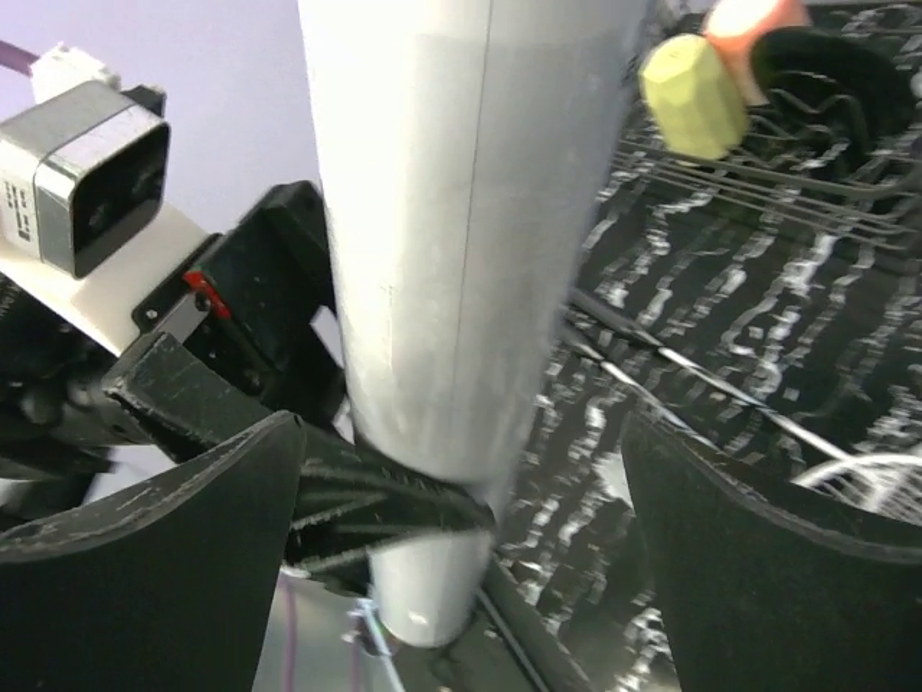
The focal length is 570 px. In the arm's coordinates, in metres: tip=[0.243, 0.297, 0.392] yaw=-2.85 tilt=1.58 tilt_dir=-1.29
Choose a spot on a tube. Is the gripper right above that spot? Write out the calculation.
Tube: pixel (447, 216)
Spot straight below the gripper: (836, 667)
Error right in the image ≈ 0.034 m (as if seen from straight overhead; perspective puts the point's pixel left of the landing spot)
Error up in the image ≈ 0.016 m
Image right, in the arm's axes = (cos(yaw), sin(yaw)) = (cos(-2.85), sin(-2.85)) = (-0.958, -0.287)
Image up, in the arm's axes = (-sin(yaw), cos(yaw)) = (0.287, -0.958)
Move = error right × image right + error up × image up = 0.034 × (-0.958, -0.287) + 0.016 × (0.287, -0.958) = (-0.028, -0.025) m
New position = tip + move = (0.243, 0.297) + (-0.028, -0.025) = (0.215, 0.272) m
Distance to move = √((-0.028)² + (-0.025)²) = 0.038 m
Lined up (within 0.02 m)? 0.038 ≥ 0.02, so no
